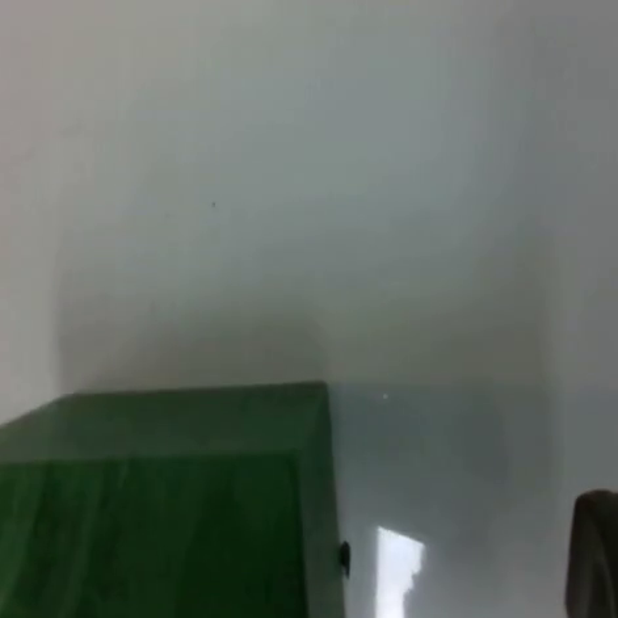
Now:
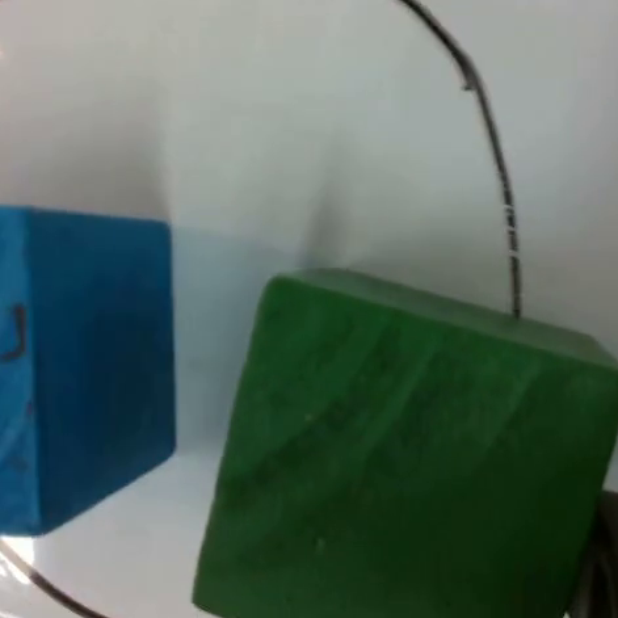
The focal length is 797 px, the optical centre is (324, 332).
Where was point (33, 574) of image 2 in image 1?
out of view
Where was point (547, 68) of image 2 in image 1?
out of view
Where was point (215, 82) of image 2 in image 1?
out of view
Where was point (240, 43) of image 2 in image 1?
out of view
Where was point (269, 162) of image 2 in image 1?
out of view
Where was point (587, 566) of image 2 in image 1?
on the gripper
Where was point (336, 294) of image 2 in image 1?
moved
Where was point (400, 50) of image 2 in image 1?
out of view
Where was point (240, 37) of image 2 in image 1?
out of view
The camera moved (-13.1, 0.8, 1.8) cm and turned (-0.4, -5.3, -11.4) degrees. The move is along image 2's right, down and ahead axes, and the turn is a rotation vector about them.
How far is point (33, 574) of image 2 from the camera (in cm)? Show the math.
Same point in image 1: out of view, so can't triangulate
Depth ≈ 17.6 cm
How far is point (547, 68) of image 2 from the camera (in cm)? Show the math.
Same point in image 1: out of view, so can't triangulate
Depth ≈ 14.6 cm
